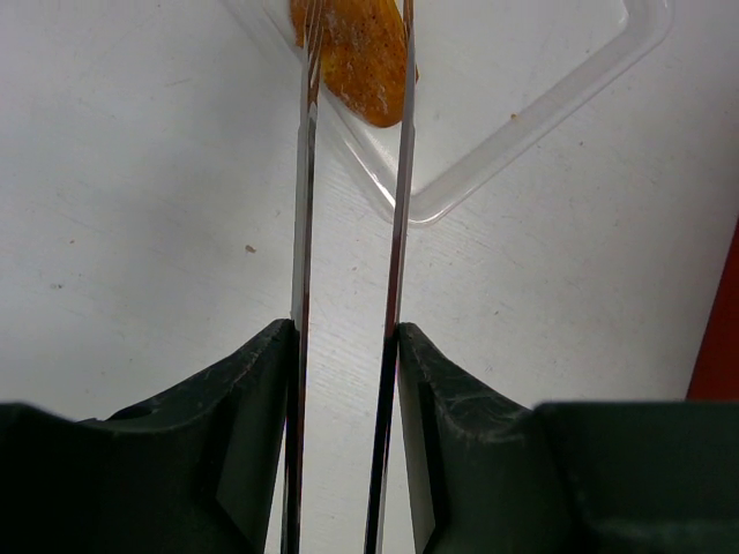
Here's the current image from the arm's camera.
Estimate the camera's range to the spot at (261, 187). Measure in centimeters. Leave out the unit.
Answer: 29.3
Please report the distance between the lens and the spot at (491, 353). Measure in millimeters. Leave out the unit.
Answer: 350
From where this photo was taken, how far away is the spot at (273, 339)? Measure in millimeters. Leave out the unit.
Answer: 124
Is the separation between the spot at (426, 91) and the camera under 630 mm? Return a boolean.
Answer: True
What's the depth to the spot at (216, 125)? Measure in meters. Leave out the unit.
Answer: 0.280
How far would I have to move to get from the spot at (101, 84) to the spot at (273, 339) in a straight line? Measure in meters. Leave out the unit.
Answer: 0.232
